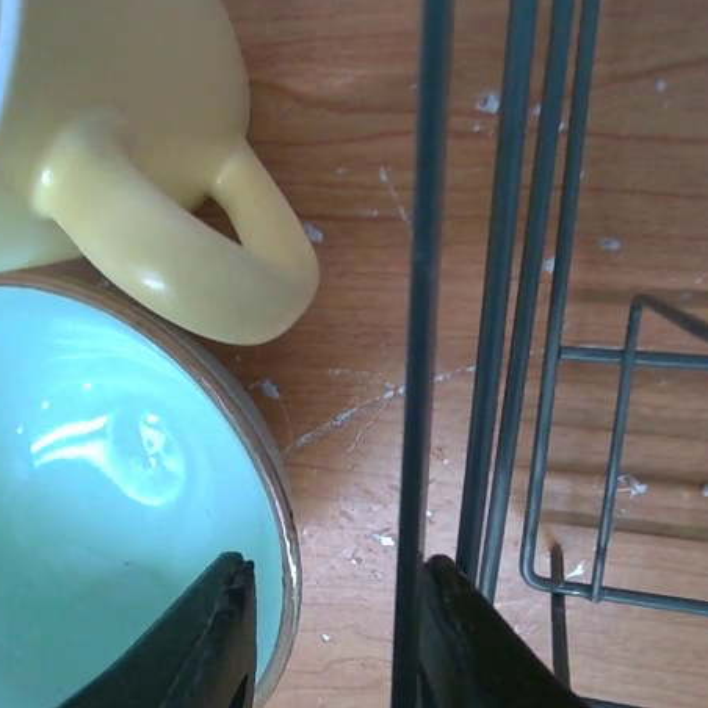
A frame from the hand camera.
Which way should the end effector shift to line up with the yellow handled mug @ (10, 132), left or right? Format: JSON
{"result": "left"}
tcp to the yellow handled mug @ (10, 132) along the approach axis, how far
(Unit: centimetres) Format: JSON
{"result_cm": 0.6}
